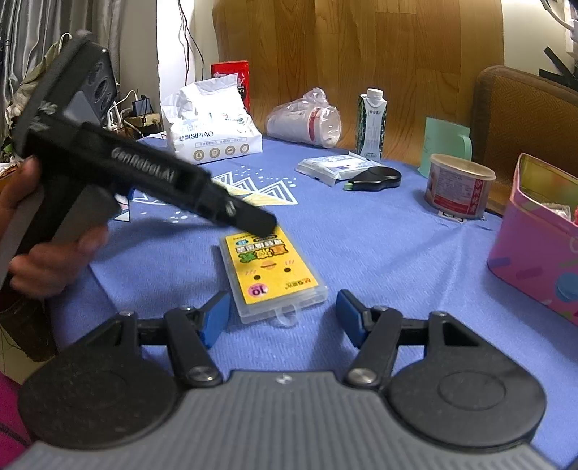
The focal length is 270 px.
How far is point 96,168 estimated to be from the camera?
99 mm

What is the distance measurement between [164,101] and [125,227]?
0.233m

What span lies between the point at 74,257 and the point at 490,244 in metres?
0.339

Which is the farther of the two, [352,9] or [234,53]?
[234,53]

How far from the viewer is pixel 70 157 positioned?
0.096 m

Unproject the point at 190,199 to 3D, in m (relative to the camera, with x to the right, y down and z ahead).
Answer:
(-0.037, -0.013, 0.104)

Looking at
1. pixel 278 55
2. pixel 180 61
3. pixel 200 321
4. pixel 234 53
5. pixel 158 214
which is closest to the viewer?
pixel 200 321

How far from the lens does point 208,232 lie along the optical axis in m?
0.233

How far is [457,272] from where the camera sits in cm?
17.3

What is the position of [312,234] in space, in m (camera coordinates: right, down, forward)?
(0.026, 0.003, 0.227)

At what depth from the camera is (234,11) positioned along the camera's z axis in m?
0.568

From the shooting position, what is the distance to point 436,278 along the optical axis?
170 mm

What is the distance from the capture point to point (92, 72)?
0.106 metres

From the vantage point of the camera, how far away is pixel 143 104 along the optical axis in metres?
0.727

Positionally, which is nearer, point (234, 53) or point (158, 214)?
point (158, 214)

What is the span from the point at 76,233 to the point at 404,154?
0.534 m

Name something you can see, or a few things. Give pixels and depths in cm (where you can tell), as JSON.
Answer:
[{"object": "carton", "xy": [370, 125], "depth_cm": 42.9}, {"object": "black tape dispenser", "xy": [375, 179], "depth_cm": 31.2}, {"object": "tissue pack", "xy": [209, 127], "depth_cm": 40.1}, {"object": "clear plastic case", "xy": [270, 271]}, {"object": "small tub", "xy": [458, 190], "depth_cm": 24.6}, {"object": "pink tin box", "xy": [538, 250]}]

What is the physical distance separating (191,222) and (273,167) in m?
0.180
